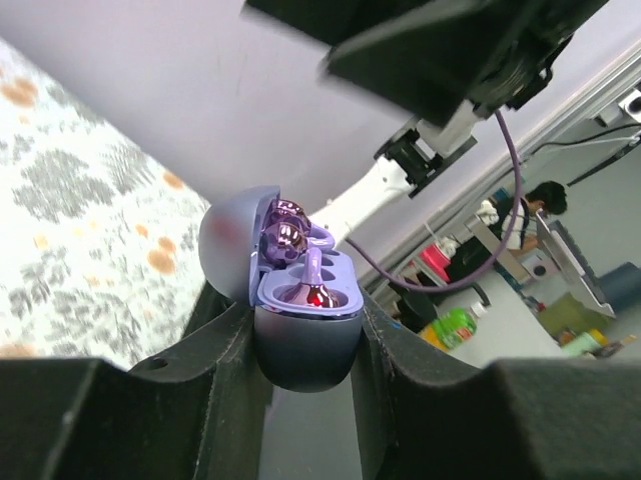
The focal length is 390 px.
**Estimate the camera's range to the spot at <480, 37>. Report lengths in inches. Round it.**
8

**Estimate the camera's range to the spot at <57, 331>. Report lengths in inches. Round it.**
14

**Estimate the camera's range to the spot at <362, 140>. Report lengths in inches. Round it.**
28

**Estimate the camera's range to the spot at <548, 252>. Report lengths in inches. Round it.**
30

